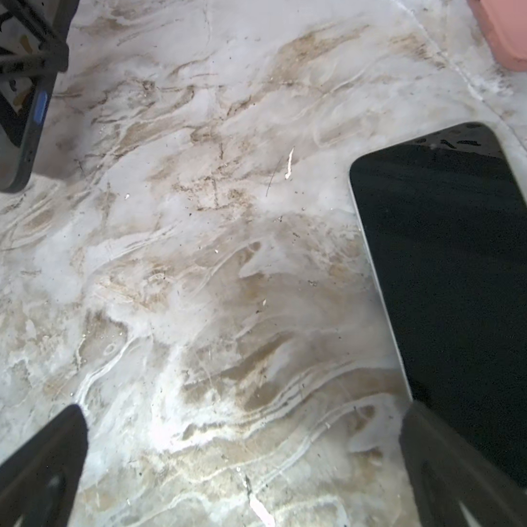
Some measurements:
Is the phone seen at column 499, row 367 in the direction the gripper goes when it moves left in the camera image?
no
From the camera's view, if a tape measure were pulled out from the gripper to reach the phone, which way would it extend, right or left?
right
